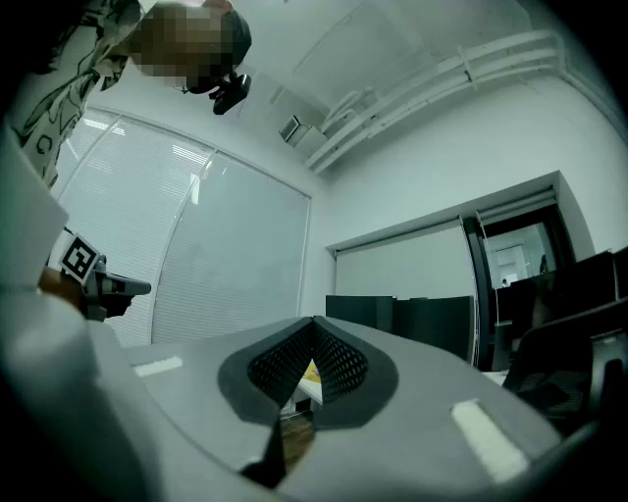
camera distance: the spot at pixel [444, 255] less than the spot at pixel [418, 150]? Reply YES or NO. -> YES
Estimate the distance from the camera to the spot at pixel [345, 303]. Use a full sentence. -> The spot at pixel [345, 303] is at a depth of 1.0 m.
Please give distance of the spot at pixel [345, 303] from the spot at pixel [296, 271]. Use a full sentence. -> Measured in 3D, the distance from the spot at pixel [345, 303] to the spot at pixel [296, 271] is 0.6 m.
Depth of the spot at pixel [395, 128] from the viewer? Use a full sentence. -> Along the camera's viewing axis, the spot at pixel [395, 128] is 1.3 m out.
Give the 3D distance separating the spot at pixel [418, 150] and the spot at pixel [348, 206]. Use a full sentence. -> The vector from the spot at pixel [418, 150] to the spot at pixel [348, 206] has a length of 0.9 m.
distance from camera to the spot at pixel [351, 291]? Use a full sentence. -> The camera sees the spot at pixel [351, 291] at a depth of 1.4 m.
Next, the distance between the spot at pixel [395, 128] and the spot at pixel [444, 255]. Use a full sentence. -> The distance of the spot at pixel [395, 128] from the spot at pixel [444, 255] is about 1.5 m.
